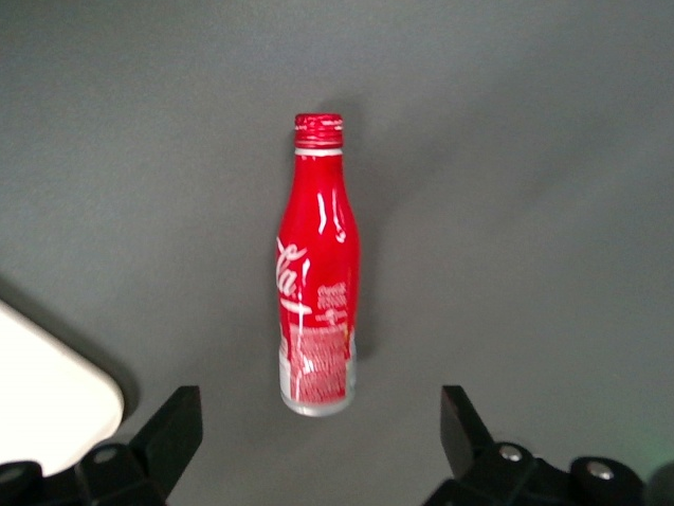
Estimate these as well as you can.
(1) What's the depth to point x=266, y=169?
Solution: About 25.9 cm.
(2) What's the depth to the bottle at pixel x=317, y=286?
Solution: About 23.7 cm.
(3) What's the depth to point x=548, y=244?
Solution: About 30.2 cm.
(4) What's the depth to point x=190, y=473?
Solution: About 31.6 cm.
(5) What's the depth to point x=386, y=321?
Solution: About 30.2 cm.
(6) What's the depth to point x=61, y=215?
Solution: About 25.1 cm.
